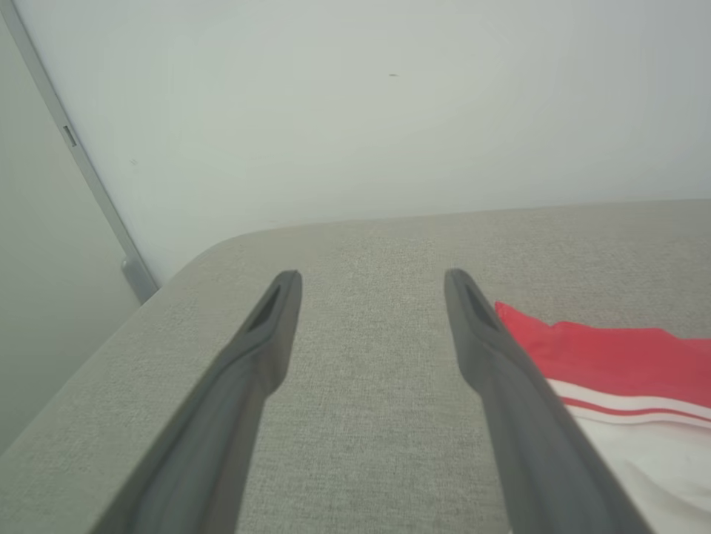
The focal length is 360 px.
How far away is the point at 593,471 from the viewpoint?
0.166ft

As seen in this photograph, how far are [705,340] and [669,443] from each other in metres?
0.091

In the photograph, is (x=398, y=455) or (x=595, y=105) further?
(x=595, y=105)

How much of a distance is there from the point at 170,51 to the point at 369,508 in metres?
0.690

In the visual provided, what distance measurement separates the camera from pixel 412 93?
1.779 feet

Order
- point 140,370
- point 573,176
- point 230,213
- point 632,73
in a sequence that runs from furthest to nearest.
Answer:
point 230,213 > point 573,176 > point 632,73 > point 140,370

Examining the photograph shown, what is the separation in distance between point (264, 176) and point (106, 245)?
0.384 meters

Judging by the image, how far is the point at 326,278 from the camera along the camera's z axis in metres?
0.372

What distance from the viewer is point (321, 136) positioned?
0.613m

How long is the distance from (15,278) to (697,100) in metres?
1.094

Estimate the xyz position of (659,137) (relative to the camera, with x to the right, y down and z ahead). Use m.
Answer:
(0.461, -0.197, 0.494)

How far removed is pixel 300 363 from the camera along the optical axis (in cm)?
27.7

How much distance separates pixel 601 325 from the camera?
0.801 feet

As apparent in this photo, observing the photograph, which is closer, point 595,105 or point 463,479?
point 463,479

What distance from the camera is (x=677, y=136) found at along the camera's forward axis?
0.487 m

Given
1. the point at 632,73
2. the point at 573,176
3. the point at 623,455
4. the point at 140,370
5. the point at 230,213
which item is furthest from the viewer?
the point at 230,213

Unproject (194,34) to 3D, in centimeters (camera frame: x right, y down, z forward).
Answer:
(-25.1, -36.3, 56.5)

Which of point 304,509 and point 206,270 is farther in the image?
point 206,270

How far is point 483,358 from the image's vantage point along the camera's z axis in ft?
0.245

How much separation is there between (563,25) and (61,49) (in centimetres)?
80.6

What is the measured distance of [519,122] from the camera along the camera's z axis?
0.529 meters

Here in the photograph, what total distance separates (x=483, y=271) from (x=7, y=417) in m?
0.768

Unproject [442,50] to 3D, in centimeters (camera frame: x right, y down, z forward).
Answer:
(12.5, -31.4, 50.1)
